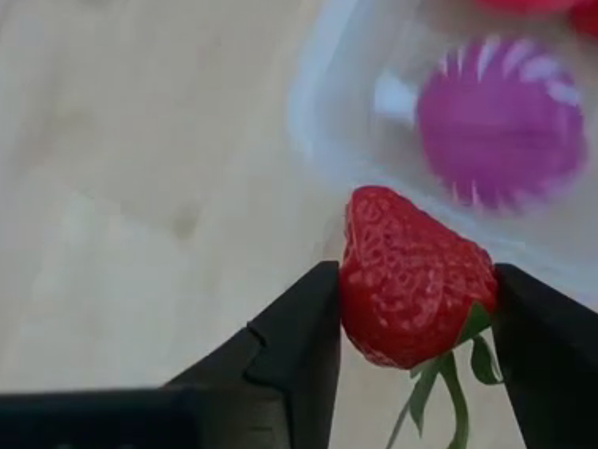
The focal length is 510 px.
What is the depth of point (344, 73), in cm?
19.1
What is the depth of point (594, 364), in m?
0.06
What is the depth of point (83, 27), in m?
0.19
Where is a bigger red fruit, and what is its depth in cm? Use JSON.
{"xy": [416, 277], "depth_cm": 9.3}
